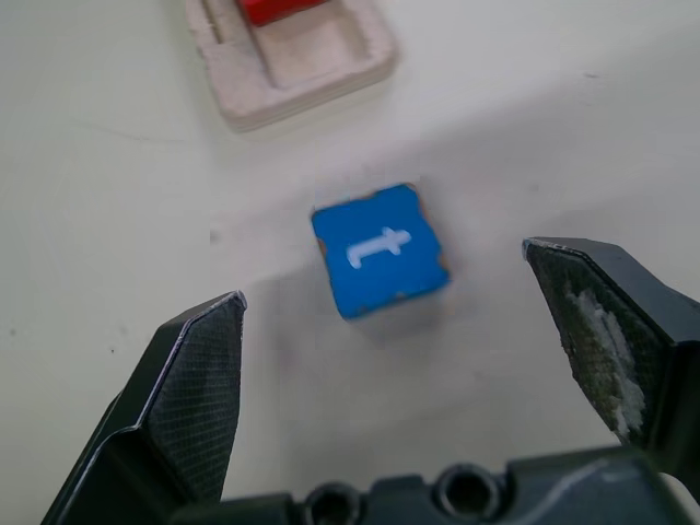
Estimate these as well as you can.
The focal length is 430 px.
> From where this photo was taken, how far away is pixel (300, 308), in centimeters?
It's about 11.6 cm away.
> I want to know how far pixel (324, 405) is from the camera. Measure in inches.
It's 4.2 in away.
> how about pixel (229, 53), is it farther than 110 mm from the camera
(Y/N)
Y
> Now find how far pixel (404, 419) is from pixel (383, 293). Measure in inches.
My estimate is 1.2 in.
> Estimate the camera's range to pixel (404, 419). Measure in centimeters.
10.4 cm.
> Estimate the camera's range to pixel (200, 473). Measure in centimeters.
Approximately 7.1 cm.
